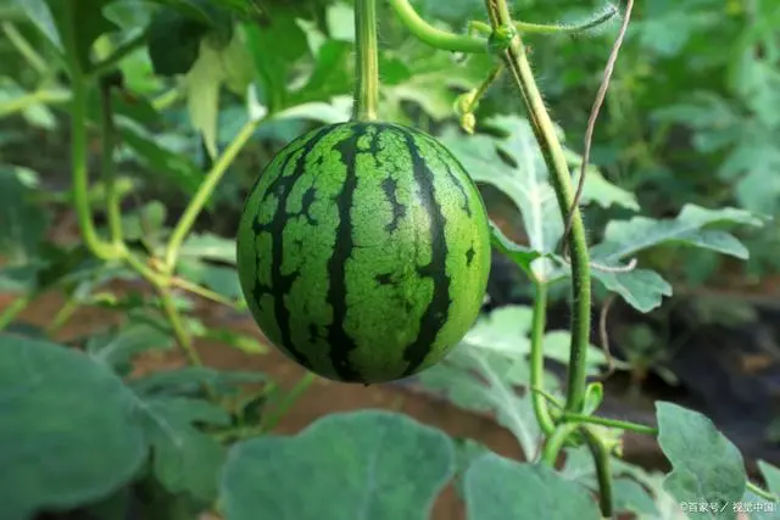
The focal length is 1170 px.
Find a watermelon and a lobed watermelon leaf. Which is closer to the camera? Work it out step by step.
Watermelon: at (363, 251), depth ≈ 58.3 cm
Lobed watermelon leaf: at (656, 236), depth ≈ 74.5 cm
Comparison: 58.3 < 74.5
Closer to the camera: watermelon
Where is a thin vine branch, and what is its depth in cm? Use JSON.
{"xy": [109, 158], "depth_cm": 88.1}
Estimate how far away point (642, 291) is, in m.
0.67
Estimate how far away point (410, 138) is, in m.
0.62
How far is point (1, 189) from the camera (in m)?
1.08
